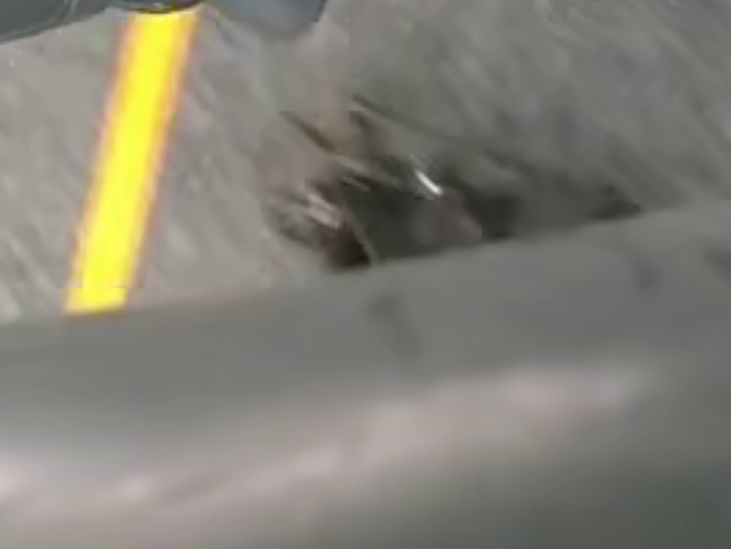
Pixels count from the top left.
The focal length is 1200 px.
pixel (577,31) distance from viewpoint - 0.388 m.
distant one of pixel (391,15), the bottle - No bottle in view.
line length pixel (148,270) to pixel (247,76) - 0.100 m.
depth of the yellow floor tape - 0.493 m.
